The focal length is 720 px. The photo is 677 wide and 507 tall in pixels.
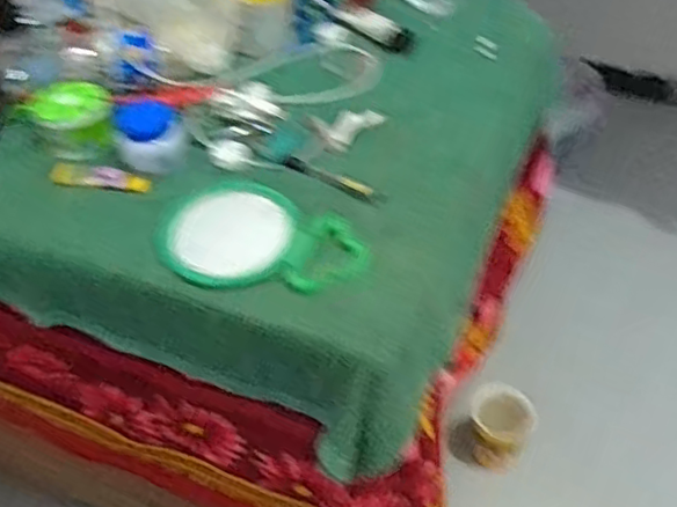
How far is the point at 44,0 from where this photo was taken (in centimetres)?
90.5

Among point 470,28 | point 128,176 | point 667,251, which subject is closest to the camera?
point 128,176

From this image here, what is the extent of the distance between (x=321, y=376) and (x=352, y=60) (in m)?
0.414

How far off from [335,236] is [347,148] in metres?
0.127

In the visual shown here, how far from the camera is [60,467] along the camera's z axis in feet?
4.110

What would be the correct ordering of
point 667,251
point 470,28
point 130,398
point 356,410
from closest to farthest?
1. point 356,410
2. point 130,398
3. point 470,28
4. point 667,251

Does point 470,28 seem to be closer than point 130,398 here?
No

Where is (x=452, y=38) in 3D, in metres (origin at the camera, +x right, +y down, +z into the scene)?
(0.139, -0.262, 0.880)

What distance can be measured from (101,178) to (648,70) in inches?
65.65

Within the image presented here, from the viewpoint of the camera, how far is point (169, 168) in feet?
2.220

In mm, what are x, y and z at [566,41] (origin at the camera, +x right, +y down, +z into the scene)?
(559, -522, 1767)

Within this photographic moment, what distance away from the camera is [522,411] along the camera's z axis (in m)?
1.188

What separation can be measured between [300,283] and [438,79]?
356 mm

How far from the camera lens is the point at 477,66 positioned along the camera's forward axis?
837 mm

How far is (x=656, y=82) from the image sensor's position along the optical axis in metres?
1.923

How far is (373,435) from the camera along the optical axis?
0.590 meters

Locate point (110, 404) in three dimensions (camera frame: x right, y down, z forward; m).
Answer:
(-0.252, 0.167, 0.800)

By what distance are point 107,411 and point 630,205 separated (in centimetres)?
152.2

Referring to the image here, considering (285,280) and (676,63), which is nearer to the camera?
(285,280)

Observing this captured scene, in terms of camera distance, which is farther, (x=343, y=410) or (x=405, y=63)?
(x=405, y=63)

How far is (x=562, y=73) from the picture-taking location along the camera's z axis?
5.668 ft

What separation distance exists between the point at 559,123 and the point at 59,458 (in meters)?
1.324

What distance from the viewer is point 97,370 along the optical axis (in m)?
0.785
